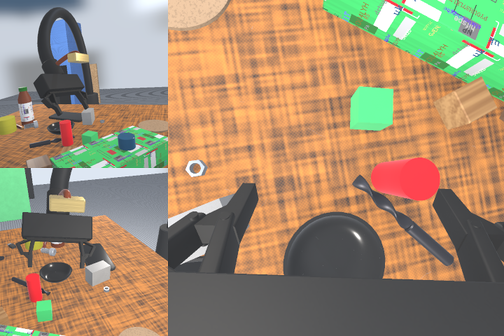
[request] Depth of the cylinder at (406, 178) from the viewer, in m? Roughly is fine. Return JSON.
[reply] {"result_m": 0.15}
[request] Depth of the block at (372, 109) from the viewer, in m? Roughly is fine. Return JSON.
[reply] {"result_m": 0.18}
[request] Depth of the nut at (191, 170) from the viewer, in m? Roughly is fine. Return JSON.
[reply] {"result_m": 0.18}
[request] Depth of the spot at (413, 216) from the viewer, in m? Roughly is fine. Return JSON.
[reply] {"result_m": 0.22}
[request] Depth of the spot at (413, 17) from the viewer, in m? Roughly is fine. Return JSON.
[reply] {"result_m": 0.18}
